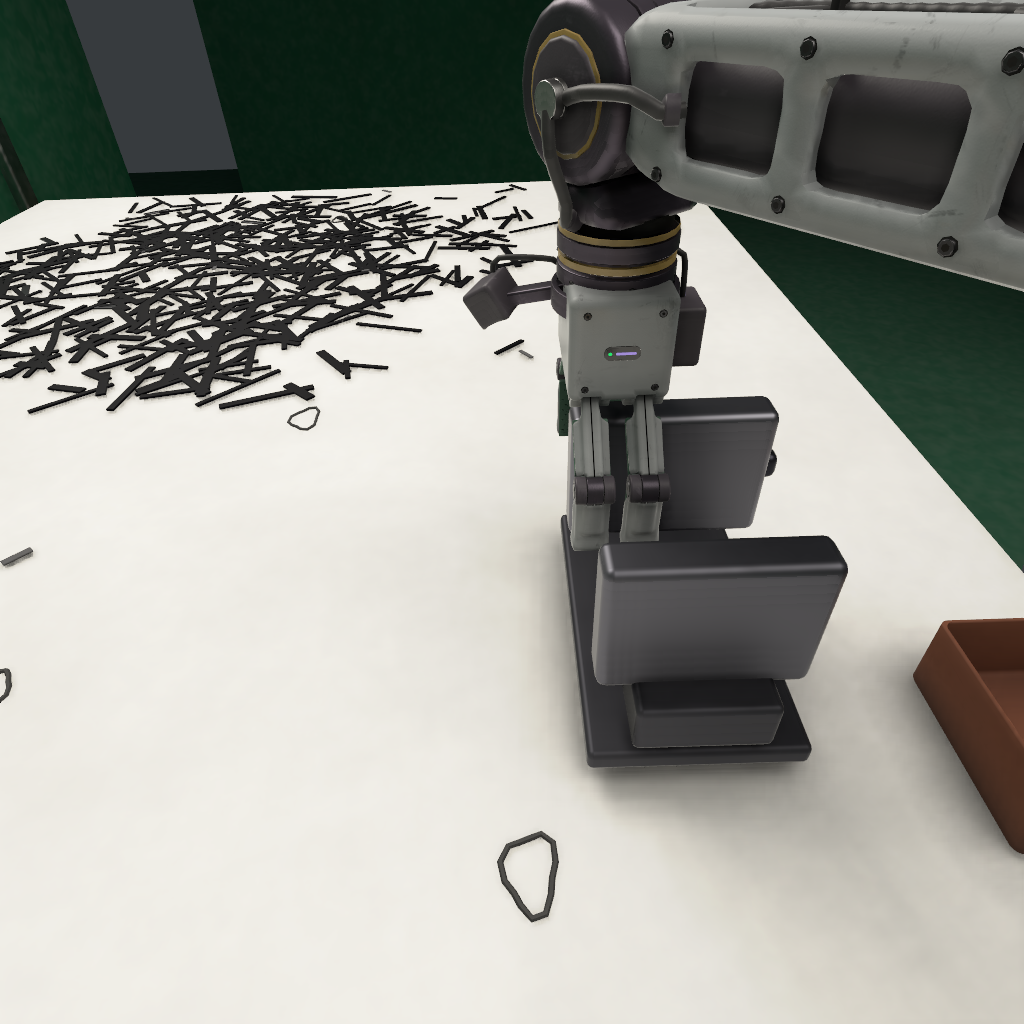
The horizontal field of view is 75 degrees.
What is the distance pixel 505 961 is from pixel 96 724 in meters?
0.305

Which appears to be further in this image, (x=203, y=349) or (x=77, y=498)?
(x=203, y=349)

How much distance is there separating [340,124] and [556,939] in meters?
4.120

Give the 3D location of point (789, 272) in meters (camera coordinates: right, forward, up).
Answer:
(1.264, 3.045, 1.091)

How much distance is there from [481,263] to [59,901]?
98.3 centimetres

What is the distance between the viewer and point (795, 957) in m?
0.327

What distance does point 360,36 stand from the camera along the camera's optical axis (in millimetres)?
3370

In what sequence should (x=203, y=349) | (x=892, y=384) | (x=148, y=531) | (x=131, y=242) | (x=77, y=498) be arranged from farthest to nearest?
(x=892, y=384)
(x=131, y=242)
(x=203, y=349)
(x=77, y=498)
(x=148, y=531)

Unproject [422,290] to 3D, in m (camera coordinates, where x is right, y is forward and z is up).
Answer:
(-0.136, 1.015, 0.336)

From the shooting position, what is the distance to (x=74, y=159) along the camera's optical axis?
2.174 metres

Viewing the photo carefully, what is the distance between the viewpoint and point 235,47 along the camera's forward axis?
3.390 m

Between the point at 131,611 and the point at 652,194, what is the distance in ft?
1.555

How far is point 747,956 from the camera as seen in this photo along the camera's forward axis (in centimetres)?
32.8

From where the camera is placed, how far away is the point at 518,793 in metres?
0.396

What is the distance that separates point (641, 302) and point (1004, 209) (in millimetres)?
162

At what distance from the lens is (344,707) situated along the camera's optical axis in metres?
0.446

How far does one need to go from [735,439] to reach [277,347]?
0.662 m

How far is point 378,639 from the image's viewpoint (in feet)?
1.609

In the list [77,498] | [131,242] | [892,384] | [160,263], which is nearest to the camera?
[77,498]

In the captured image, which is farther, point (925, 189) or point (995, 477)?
point (995, 477)

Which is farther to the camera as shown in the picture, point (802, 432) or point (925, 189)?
point (802, 432)

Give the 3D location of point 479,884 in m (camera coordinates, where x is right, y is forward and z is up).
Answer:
(-0.017, 0.358, -0.199)

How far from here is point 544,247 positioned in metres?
1.150
